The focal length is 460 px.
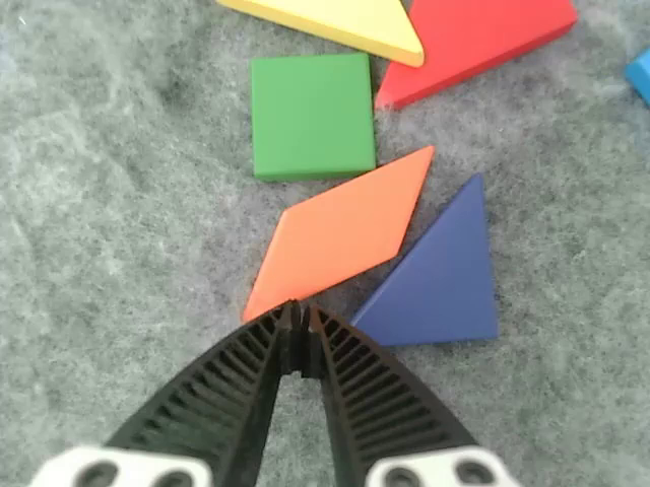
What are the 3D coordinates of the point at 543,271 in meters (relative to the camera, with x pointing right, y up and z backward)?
(0.069, -0.010, -0.143)

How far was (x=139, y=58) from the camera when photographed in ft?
0.477

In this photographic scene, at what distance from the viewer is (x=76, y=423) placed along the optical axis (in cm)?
13.5

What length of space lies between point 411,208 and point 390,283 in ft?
0.075

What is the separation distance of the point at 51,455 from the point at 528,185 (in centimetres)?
16.5

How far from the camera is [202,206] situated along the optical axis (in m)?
0.141

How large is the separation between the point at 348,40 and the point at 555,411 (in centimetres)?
12.8

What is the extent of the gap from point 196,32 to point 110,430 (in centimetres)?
12.4

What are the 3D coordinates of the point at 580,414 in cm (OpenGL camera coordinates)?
(7.8, -5.3, -13.9)

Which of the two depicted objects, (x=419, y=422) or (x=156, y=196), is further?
(x=156, y=196)

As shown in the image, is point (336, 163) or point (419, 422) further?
point (336, 163)

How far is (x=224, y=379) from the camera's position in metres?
0.097

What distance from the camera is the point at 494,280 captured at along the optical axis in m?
0.143

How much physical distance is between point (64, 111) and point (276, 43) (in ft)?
0.226

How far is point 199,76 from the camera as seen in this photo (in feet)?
0.476

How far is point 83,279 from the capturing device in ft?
0.454

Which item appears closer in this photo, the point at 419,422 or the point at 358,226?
the point at 419,422

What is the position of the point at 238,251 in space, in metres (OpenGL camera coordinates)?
(-0.025, -0.004, -0.141)

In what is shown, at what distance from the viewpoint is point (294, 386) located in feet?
0.456

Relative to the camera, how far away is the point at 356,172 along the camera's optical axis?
0.138 meters
